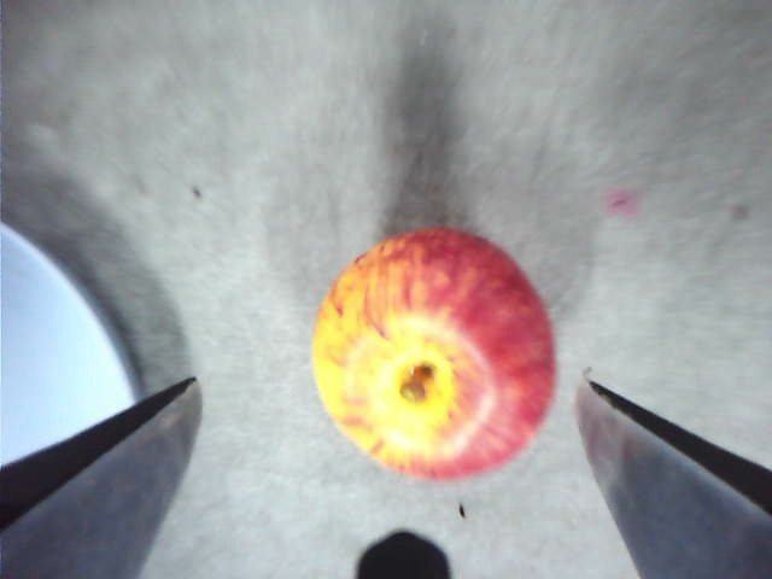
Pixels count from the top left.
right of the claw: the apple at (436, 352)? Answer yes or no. yes
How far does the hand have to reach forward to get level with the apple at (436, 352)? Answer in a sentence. In the pointing direction, the distance still to close between the jaws and the apple at (436, 352) is 1.5 centimeters.
